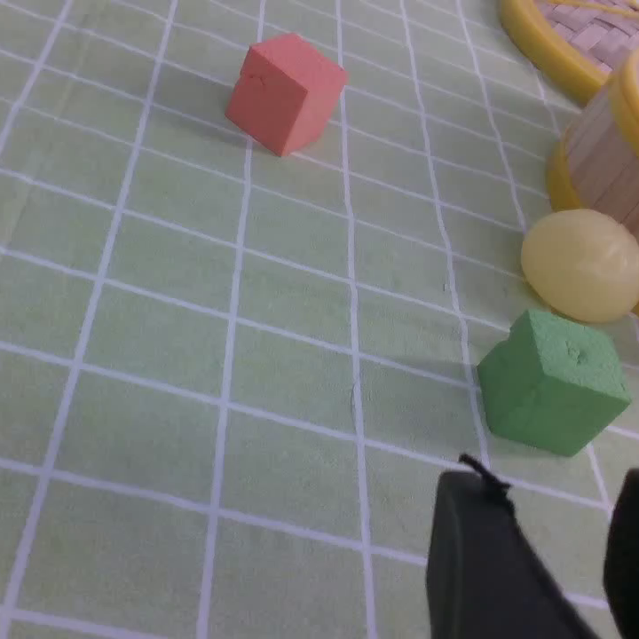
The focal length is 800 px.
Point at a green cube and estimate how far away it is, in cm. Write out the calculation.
Location: (555, 381)
Endpoints: (482, 359), (623, 410)
Apparent size = sqrt((623 - 482)^2 + (410 - 359)^2) = 150 px
True size: about 5.1 cm
Distance = focal length * true size / apparent size = 800 * 5.1 / 150 = 27.2 cm
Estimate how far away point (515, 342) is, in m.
0.286
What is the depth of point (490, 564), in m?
0.091
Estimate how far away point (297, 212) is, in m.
0.333
